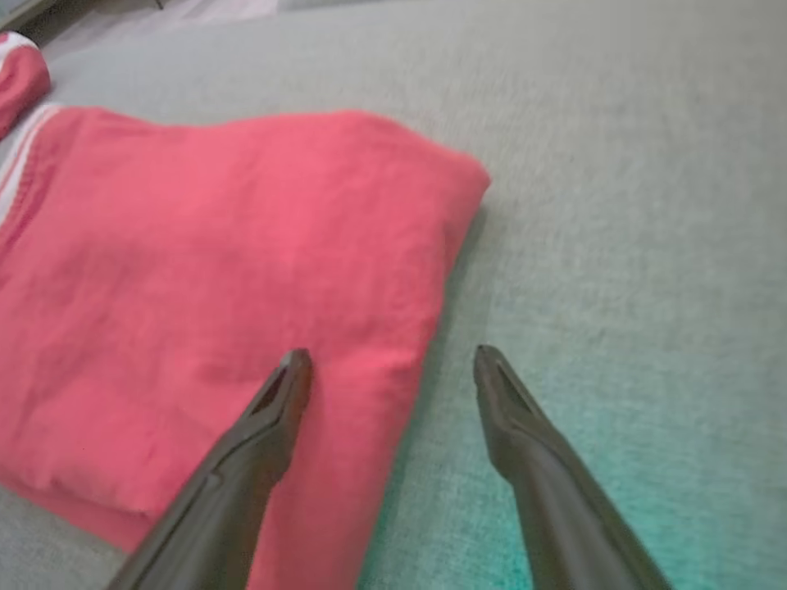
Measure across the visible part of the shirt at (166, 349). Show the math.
Real span ≈ 13.9 cm
Edge pixels: (103, 538), (243, 120)
Apparent span = √((243 - 103)² + (538 - 120)²) = 441 px
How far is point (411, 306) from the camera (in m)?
0.11
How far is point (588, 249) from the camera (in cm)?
13.0
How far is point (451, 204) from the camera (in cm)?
12.2
